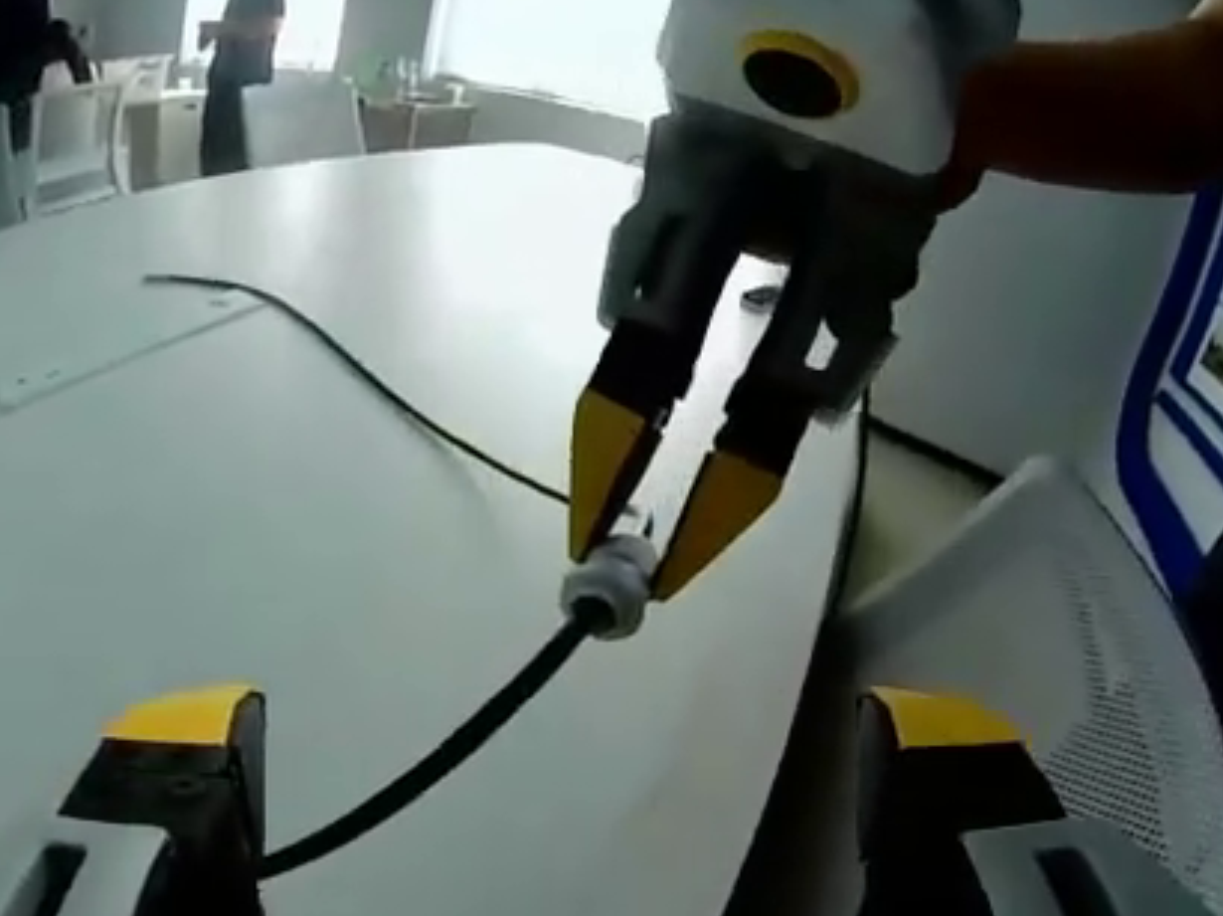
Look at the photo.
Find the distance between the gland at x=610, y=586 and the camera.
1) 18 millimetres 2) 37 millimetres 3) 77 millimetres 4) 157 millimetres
4)
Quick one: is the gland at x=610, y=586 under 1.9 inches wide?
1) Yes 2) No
1)
